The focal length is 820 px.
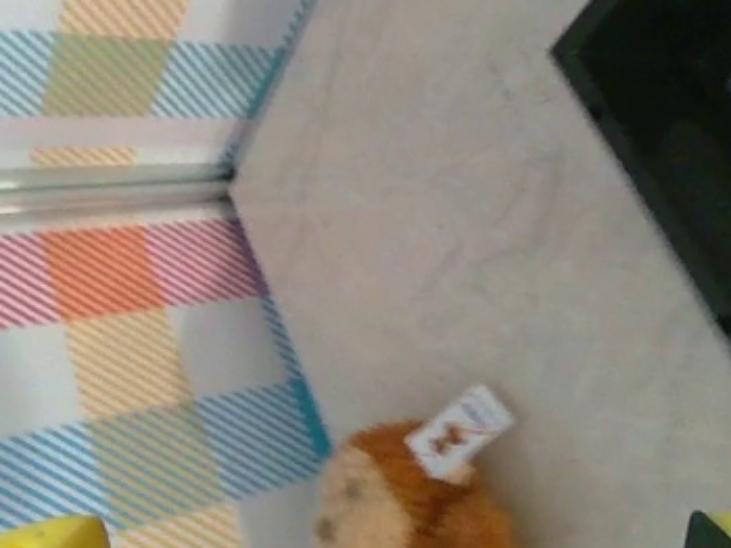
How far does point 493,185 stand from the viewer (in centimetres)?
46.3

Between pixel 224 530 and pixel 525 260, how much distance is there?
328 millimetres

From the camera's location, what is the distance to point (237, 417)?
0.679 metres

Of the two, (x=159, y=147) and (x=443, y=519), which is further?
(x=159, y=147)

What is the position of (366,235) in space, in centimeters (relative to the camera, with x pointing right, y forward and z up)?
(0.1, 57.4, 2.7)

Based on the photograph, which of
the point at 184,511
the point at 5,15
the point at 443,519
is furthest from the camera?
the point at 184,511

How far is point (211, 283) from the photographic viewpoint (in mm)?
743

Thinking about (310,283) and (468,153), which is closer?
(468,153)

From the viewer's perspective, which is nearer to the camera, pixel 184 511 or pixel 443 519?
pixel 443 519

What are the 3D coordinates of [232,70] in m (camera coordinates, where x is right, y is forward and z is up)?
(-0.109, 0.672, 0.168)

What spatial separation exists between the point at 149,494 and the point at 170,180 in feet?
0.939

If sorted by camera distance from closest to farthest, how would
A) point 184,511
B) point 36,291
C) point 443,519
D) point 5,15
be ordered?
1. point 443,519
2. point 5,15
3. point 184,511
4. point 36,291

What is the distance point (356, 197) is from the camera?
580mm

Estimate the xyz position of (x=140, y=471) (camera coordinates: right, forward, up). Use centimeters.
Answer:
(-16.8, 62.0, -14.7)

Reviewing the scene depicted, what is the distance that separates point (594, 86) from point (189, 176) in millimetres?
528

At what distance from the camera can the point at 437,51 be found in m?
0.491

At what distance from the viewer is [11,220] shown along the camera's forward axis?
681 mm

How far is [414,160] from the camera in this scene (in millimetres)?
520

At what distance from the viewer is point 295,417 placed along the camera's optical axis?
703mm

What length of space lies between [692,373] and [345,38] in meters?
0.334

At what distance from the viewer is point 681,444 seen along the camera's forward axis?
377 mm

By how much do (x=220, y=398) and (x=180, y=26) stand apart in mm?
297

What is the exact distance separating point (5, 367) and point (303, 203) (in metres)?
0.254
